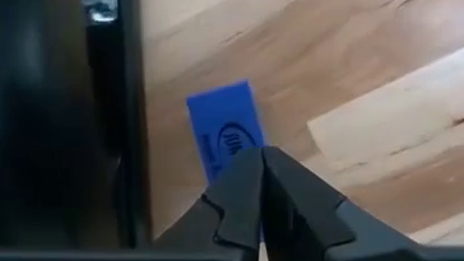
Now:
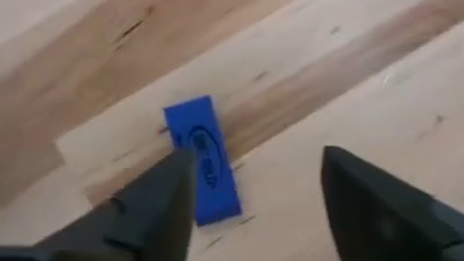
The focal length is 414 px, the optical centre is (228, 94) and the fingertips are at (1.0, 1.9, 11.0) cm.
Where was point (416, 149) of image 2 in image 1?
out of view
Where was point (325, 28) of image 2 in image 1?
out of view
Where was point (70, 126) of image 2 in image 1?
[333, 103]
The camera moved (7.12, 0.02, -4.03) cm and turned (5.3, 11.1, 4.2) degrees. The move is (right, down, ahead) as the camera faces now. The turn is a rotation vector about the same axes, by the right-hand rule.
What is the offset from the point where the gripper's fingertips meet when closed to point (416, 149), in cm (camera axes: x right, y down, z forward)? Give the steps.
Match in image 1: out of view, so can't triangulate
Depth ≈ 17.8 cm
Right of the camera = (x - centre x) * depth / focal length = (416 - 228) * 17.8 / 414 = 8.1 cm
Down from the camera = (y - centre y) * depth / focal length = (149 - 94) * 17.8 / 414 = 2.4 cm
From the fingertips = (right, down, depth) - fingertips = (8.1, 2.4, 17.8) - (1.0, 1.9, 11.0) = (7.1, 0.5, 6.8) cm
Is that point where the fingertips would close? no
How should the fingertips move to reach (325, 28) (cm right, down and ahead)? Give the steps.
Match in image 1: out of view, so can't triangulate
Depth ≈ 17.7 cm
Right of the camera = (x - centre x) * depth / focal length = (325 - 228) * 17.7 / 414 = 4.1 cm
Down from the camera = (y - centre y) * depth / focal length = (28 - 94) * 17.7 / 414 = -2.8 cm
From the fingertips = (right, down, depth) - fingertips = (4.1, -2.8, 17.7) - (1.0, 1.9, 11.0) = (3.1, -4.7, 6.7) cm
Is that point where the fingertips would close? no
